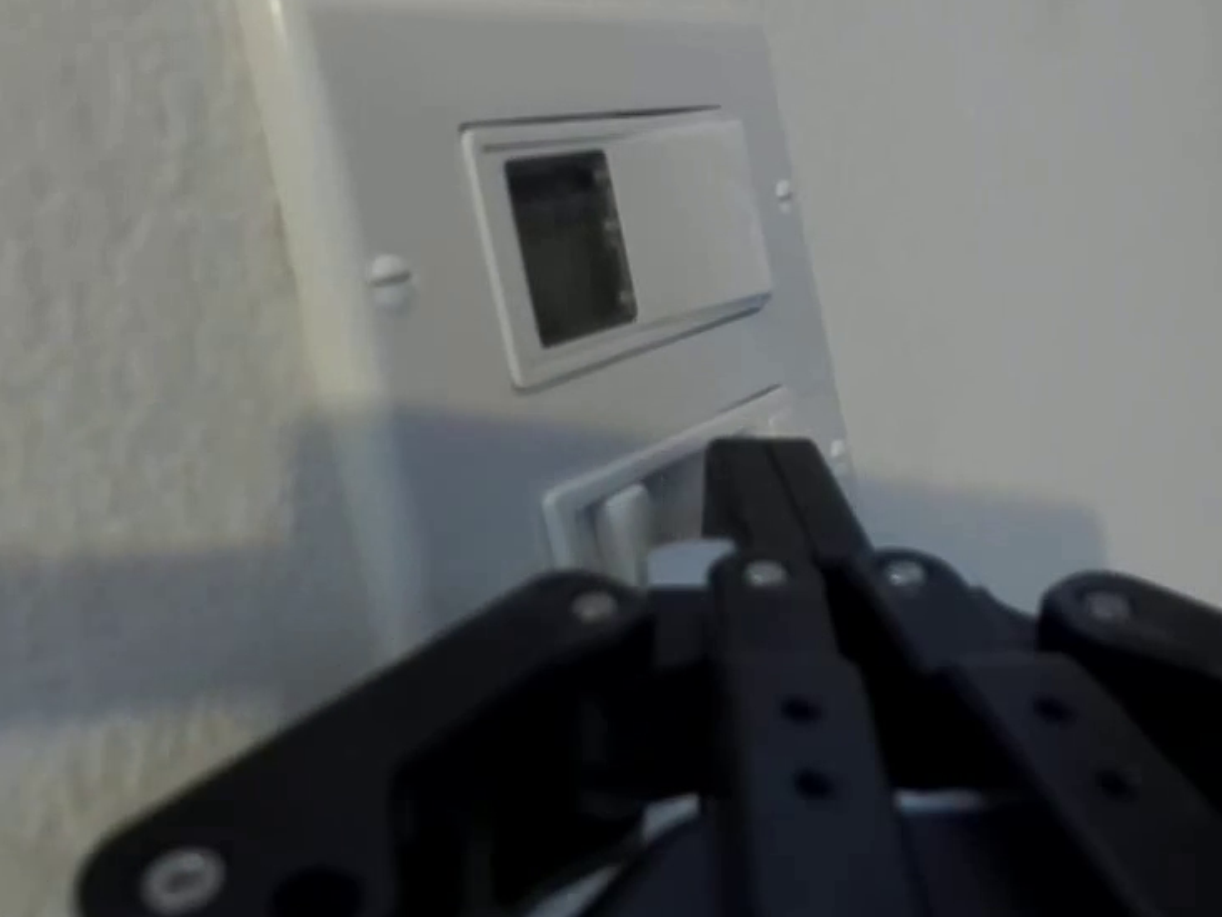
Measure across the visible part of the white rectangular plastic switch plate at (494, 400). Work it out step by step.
True size ≈ 7.2 cm
Edges: (491, 0), (600, 552)
Size in the image = √((600 − 491)² + (552 − 0)²) = 563 px
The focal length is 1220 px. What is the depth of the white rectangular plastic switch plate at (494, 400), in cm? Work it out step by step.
Depth = focal length × true size / size in the image = 1220 × 7.2 / 563 = 15.6 cm
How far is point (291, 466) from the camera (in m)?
0.13
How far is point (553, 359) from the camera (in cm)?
15.5
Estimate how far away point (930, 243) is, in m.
0.27
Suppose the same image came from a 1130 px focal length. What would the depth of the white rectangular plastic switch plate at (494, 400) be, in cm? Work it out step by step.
Depth = focal length × true size / size in the image = 1130 × 7.2 / 563 = 14.5 cm
